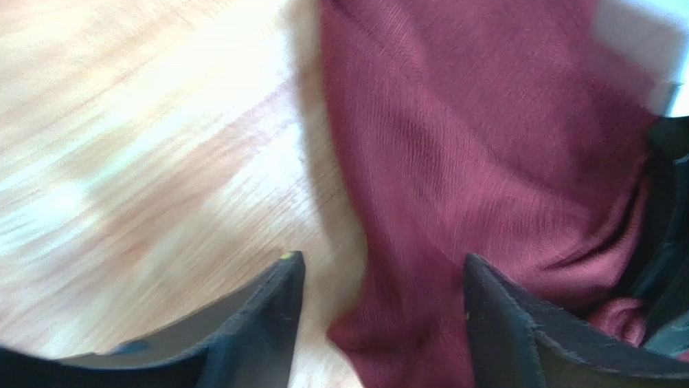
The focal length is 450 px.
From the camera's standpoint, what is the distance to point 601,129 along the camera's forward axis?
178mm

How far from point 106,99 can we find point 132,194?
0.028 m

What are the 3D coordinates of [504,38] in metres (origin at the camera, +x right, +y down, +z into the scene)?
(0.062, -0.060, 0.170)

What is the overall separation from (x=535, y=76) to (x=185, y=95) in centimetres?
13.0

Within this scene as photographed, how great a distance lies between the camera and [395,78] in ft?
0.504

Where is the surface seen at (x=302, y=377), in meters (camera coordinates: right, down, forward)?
(-0.015, 0.068, 0.166)

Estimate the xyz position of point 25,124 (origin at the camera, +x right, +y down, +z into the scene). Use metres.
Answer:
(-0.087, -0.019, 0.130)

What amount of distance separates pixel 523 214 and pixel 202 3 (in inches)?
5.31

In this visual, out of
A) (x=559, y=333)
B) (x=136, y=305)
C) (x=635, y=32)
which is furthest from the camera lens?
(x=136, y=305)

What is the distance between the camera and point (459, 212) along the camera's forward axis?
0.164 m

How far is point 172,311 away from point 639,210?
7.20 inches

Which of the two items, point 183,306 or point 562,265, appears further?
point 562,265

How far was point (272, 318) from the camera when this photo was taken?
0.106m

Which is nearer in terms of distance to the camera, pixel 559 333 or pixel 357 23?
pixel 559 333

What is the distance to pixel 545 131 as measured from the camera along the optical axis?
17.6cm

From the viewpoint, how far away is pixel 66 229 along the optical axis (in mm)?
136

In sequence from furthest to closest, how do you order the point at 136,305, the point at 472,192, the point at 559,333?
the point at 472,192 > the point at 136,305 > the point at 559,333

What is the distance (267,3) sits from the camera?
0.150 metres

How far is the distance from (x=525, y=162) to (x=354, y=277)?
8.2 centimetres

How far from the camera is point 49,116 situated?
132mm

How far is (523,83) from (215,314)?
0.143 metres

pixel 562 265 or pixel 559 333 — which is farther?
pixel 562 265

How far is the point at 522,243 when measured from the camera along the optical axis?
17.0 cm
